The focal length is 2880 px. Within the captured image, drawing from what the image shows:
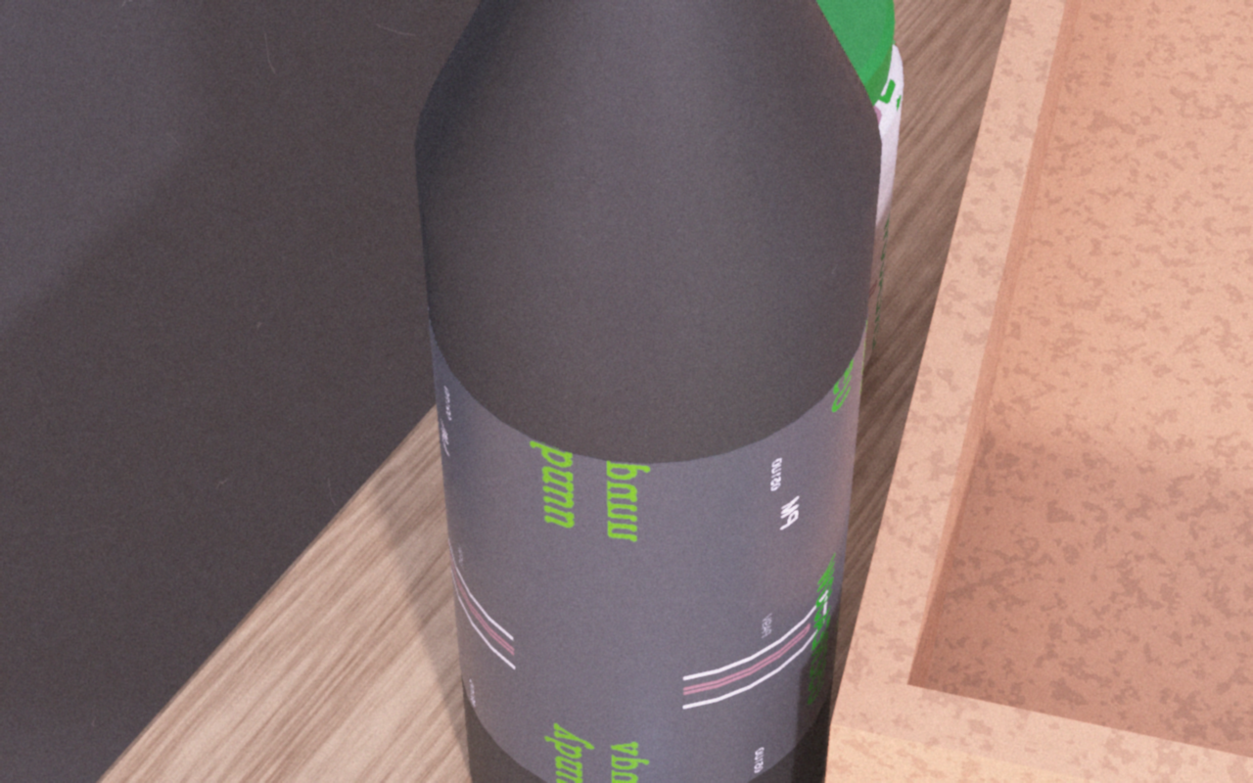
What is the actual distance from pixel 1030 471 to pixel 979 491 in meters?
0.013

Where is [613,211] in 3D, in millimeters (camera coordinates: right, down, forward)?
(-2, -27, 436)

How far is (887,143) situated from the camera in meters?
0.612

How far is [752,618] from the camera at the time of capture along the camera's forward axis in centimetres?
51.6

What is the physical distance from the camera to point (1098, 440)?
65.8 cm

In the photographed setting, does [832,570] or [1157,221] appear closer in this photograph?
[832,570]

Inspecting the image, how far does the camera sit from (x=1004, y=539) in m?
0.641

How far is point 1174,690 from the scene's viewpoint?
61.6 centimetres

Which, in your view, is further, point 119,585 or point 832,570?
point 119,585

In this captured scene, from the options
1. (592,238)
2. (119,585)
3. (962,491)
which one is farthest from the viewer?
(119,585)

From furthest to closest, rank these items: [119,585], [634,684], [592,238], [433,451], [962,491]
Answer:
1. [119,585]
2. [433,451]
3. [962,491]
4. [634,684]
5. [592,238]

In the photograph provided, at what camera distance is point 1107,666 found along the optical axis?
620mm

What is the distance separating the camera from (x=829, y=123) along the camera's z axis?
0.447 m

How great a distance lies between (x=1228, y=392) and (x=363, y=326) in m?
0.460

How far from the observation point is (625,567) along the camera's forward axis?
1.628 ft

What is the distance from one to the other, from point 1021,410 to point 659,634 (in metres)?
0.178

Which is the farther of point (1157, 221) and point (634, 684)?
point (1157, 221)

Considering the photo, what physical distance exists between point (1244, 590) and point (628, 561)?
0.193 meters

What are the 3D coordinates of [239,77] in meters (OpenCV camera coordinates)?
(-0.122, -0.099, 0.907)

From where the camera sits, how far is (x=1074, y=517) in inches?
25.37

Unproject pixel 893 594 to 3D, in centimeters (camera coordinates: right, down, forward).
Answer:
(5.0, 3.8, 54.4)

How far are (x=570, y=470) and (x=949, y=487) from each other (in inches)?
4.31

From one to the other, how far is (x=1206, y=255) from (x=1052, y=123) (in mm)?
53
